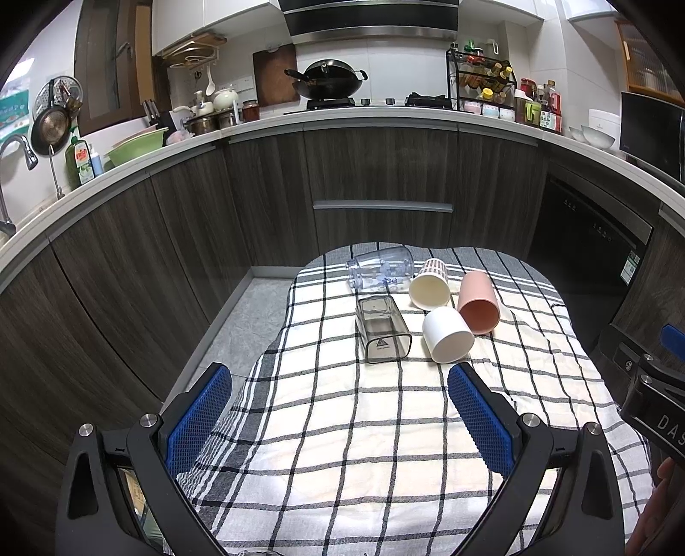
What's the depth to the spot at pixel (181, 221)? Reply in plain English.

The spot at pixel (181, 221) sits about 31.3 inches away.

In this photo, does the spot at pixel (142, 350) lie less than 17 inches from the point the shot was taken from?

no

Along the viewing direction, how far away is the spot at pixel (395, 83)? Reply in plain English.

Somewhere near 43.3 inches.

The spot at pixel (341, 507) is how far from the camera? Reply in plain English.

I'd estimate 8.4 inches.

